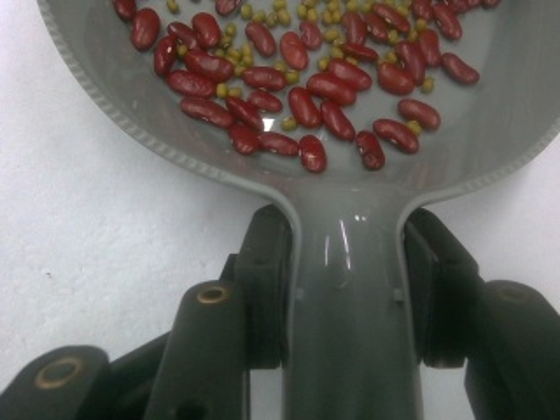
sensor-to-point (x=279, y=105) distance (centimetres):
13
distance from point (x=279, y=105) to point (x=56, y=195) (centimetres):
8
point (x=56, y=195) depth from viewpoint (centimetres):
12
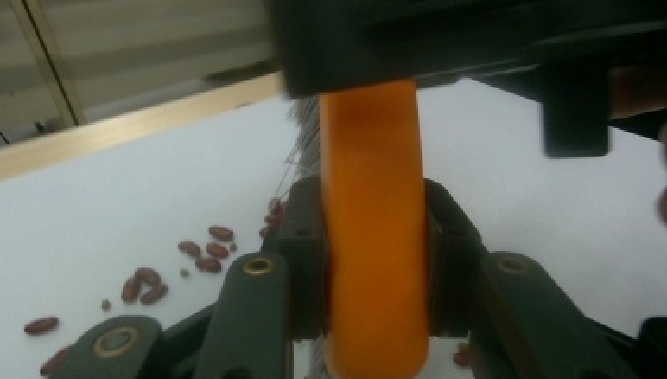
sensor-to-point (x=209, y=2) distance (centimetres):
134
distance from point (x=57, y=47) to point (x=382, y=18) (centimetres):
141
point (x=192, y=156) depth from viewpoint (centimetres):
32
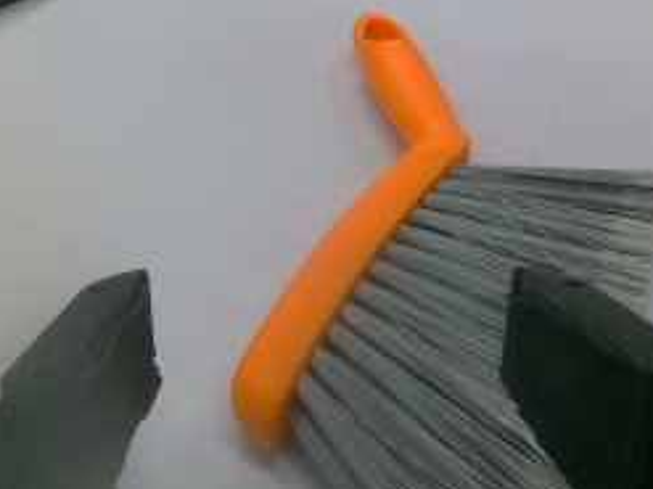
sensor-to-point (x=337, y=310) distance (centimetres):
15
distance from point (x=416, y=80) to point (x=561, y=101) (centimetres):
6
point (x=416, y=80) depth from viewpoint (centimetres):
22
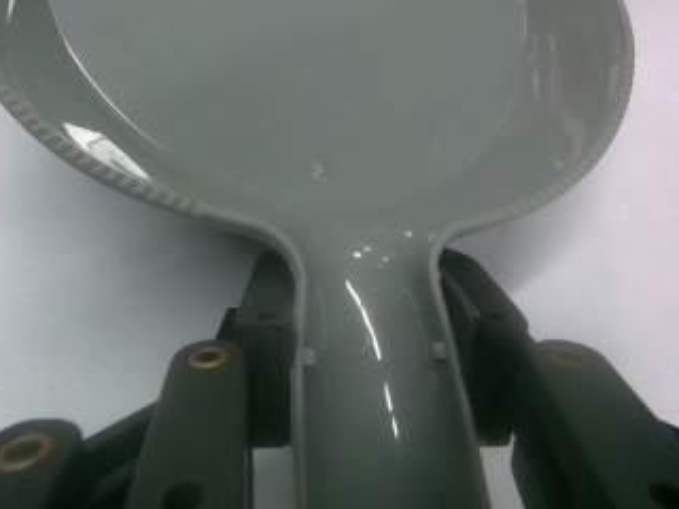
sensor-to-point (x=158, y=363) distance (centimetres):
12
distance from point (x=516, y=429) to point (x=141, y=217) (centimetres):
12
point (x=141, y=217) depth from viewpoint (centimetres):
14
